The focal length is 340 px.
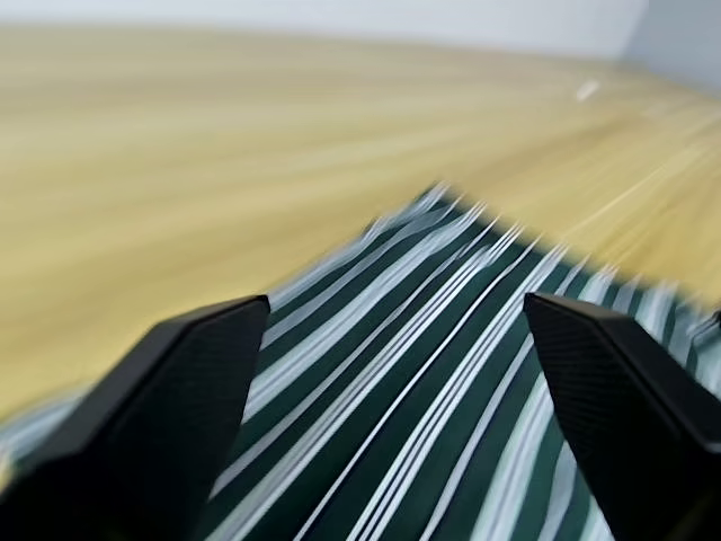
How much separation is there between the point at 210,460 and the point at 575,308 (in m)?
0.084

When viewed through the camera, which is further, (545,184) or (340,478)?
(545,184)

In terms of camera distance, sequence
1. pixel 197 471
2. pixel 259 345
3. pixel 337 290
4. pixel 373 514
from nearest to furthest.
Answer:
pixel 197 471, pixel 259 345, pixel 373 514, pixel 337 290

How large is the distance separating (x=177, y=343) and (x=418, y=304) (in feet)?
0.527

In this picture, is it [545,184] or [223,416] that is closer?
[223,416]

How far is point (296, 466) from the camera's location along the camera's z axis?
5.63 inches

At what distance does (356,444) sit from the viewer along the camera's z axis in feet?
0.495

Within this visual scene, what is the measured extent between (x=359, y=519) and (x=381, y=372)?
2.47 inches

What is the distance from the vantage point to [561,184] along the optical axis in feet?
1.205

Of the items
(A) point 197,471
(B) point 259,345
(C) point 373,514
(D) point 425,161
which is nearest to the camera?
(A) point 197,471

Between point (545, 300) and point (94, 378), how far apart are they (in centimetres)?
18.0

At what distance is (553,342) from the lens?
0.083m

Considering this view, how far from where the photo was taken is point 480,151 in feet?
1.257

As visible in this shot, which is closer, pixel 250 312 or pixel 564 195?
pixel 250 312

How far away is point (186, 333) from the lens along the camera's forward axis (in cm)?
6.4

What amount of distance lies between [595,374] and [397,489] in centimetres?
10.7

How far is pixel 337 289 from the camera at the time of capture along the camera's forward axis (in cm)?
20.6

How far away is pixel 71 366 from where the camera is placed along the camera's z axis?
0.150 meters

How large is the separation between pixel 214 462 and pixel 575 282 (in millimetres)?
258

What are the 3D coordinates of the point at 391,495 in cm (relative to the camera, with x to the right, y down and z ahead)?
(0.9, 8.5, 14.1)

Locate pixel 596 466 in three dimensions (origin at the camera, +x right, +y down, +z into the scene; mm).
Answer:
(45, 35, 67)

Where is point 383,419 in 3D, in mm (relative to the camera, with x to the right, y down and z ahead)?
(7, 61, 159)

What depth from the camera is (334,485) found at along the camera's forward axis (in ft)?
0.462
